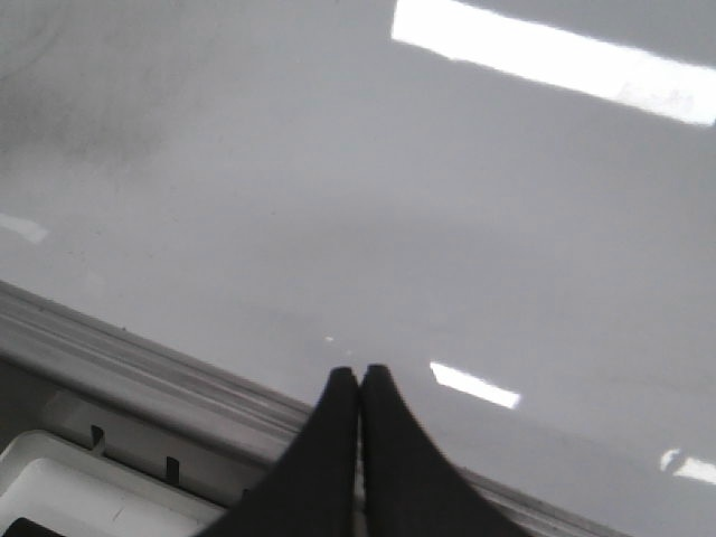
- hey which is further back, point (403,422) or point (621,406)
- point (621,406)
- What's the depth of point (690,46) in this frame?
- 0.166 meters
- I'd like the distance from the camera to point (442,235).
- 0.167 meters
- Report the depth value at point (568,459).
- 0.159 meters
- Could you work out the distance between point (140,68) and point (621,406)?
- 0.180 meters
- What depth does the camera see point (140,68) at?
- 0.178 meters
